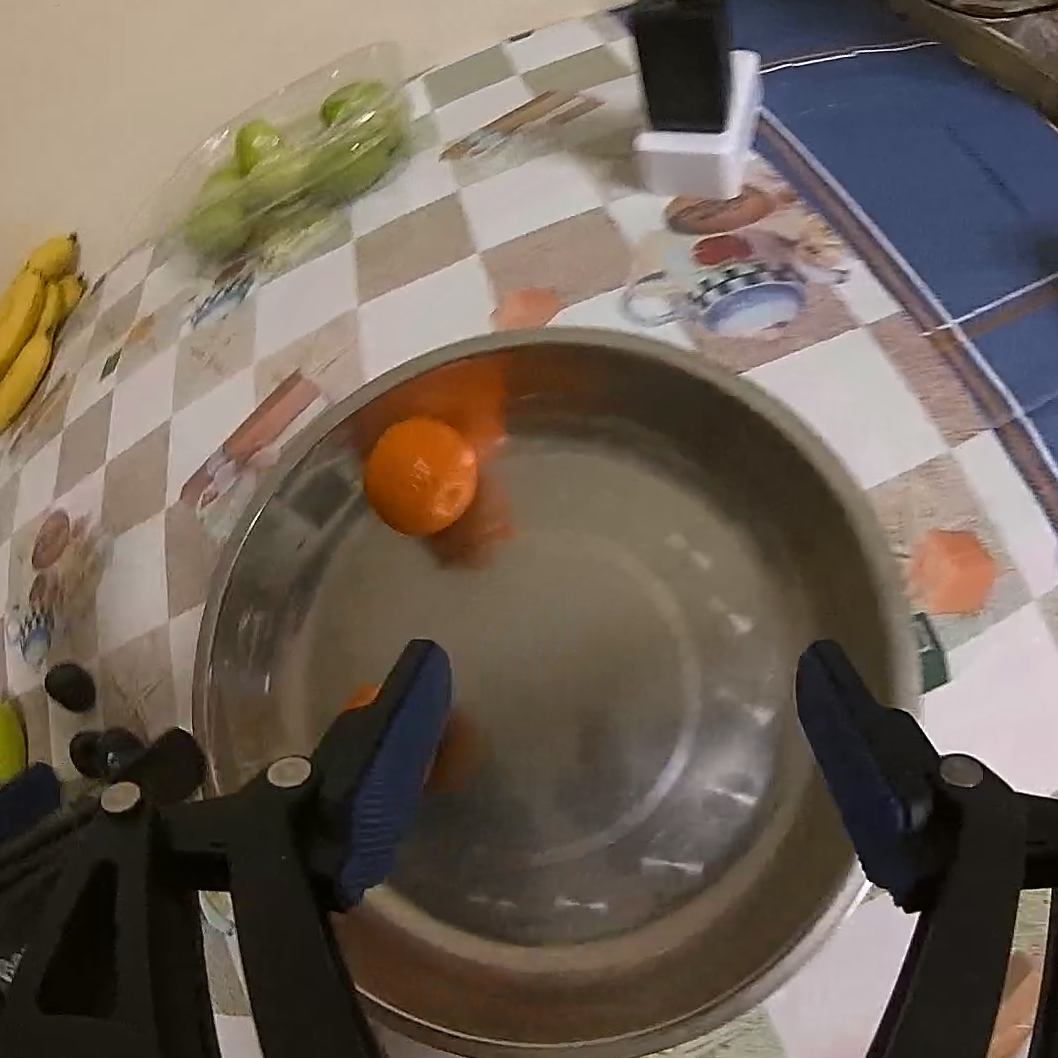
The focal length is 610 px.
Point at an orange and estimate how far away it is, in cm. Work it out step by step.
Position in the image: (419, 465)
Edges: (392, 528), (449, 426)
Size in pixels = √((449 − 392)² + (528 − 426)²) = 117 px
Real size ≈ 4.0 cm
Distance from the camera = focal length × real size ÷ size in pixels = 610 × 4.0 ÷ 117 = 20.9 cm
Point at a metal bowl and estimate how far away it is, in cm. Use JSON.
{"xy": [635, 853], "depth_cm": 16.4}
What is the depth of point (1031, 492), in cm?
18.5
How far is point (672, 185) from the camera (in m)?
0.270
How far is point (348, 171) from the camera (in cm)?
30.4
